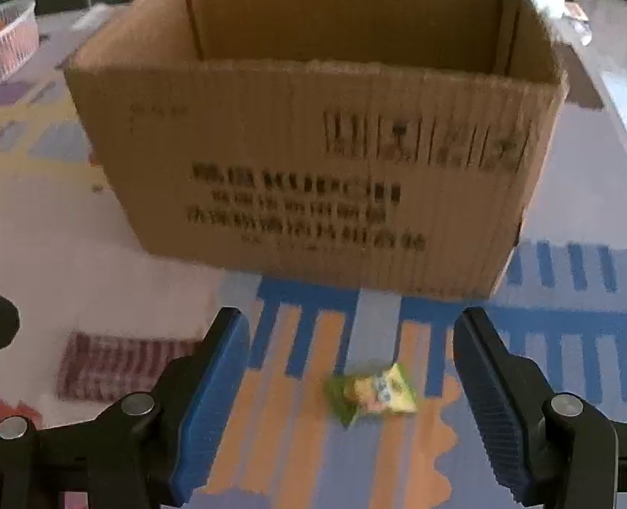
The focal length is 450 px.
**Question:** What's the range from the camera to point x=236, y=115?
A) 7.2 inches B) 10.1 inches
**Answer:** A)

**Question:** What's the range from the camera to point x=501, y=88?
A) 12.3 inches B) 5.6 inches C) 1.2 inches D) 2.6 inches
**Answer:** B)

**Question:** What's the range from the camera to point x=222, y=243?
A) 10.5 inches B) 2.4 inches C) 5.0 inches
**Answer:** A)

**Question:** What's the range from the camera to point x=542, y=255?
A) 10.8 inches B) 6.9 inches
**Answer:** A)

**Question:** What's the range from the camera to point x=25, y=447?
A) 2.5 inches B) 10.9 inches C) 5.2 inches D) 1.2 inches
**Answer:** A)

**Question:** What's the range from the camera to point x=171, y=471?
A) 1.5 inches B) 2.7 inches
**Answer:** B)

